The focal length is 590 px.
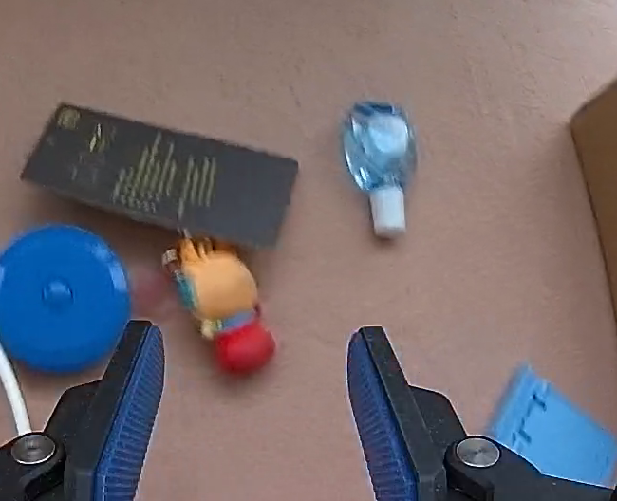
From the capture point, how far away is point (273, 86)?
0.261 m

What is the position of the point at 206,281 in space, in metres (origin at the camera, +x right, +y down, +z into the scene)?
(-0.036, 0.011, 0.205)

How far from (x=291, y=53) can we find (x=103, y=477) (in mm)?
234

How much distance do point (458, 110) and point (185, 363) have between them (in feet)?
0.612

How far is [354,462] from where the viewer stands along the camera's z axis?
0.224m

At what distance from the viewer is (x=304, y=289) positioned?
0.238 metres

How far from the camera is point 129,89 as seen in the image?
0.238 metres

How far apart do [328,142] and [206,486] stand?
15.6cm

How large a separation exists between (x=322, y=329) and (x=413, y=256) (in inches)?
2.16

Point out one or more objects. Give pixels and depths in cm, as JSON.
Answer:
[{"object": "glossy doll", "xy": [223, 298], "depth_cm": 20.6}]

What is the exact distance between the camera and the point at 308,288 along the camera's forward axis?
238 millimetres

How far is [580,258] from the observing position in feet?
0.955

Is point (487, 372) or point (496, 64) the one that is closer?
point (487, 372)

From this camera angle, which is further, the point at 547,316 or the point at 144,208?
the point at 547,316

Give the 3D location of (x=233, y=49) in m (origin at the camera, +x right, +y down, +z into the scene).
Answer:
(-0.034, -0.093, 0.260)

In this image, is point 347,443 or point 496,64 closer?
point 347,443

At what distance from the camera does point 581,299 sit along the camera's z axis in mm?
284

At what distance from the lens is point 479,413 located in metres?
0.247
